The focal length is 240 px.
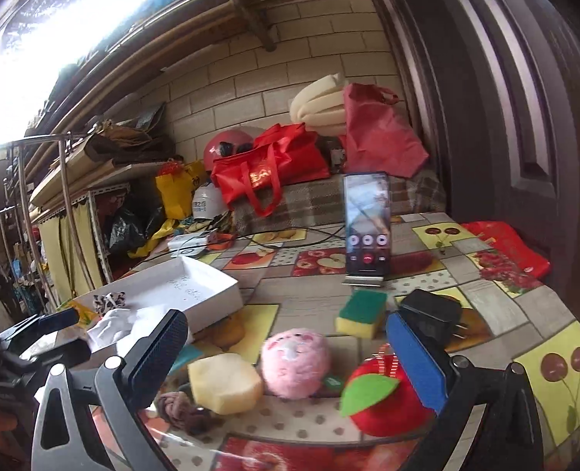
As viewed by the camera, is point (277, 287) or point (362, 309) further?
point (277, 287)

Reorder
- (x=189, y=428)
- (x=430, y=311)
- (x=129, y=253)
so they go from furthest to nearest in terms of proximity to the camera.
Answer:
(x=129, y=253), (x=430, y=311), (x=189, y=428)

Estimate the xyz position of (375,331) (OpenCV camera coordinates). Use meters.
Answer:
(0.092, 0.102, 0.228)

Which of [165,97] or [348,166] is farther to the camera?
[165,97]

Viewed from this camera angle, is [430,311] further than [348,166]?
No

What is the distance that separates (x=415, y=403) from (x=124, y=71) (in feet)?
4.434

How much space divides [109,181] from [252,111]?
2.569 feet

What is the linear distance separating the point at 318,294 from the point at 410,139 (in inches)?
22.25

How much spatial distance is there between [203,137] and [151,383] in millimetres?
1276

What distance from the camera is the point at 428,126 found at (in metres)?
0.679

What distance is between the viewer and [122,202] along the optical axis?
3.487 feet

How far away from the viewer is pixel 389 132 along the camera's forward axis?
639mm

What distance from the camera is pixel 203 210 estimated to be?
0.954 meters

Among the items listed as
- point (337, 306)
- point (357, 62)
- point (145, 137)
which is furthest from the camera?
point (145, 137)

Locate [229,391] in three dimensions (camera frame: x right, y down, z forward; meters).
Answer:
(-0.047, 0.121, 0.153)

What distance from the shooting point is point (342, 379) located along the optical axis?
0.600ft

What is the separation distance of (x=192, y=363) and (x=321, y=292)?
0.215m

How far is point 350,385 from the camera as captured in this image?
12.3cm

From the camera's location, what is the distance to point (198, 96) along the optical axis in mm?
1063

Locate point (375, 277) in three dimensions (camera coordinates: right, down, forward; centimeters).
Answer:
(12.6, 6.2, 33.3)

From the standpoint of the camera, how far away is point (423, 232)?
47.2 cm

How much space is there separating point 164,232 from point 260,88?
0.826m

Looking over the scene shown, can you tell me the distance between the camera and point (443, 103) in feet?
1.812
